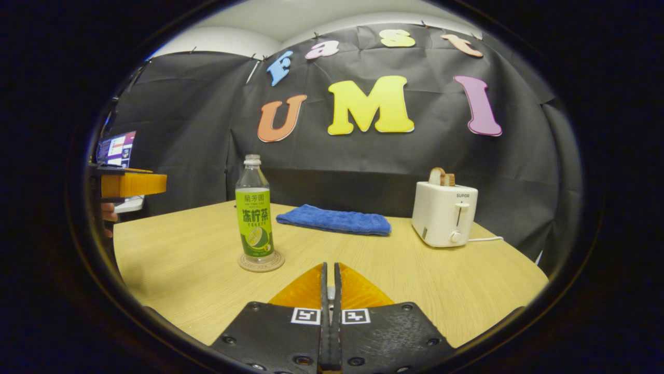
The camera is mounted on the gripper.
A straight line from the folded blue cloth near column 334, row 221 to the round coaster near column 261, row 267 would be 0.282 m long.
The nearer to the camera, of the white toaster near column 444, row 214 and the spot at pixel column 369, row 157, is the white toaster near column 444, row 214.
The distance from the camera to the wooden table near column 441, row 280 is 0.198 m.
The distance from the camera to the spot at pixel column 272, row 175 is 0.776 m.
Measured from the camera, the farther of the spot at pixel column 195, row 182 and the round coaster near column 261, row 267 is the spot at pixel column 195, row 182.
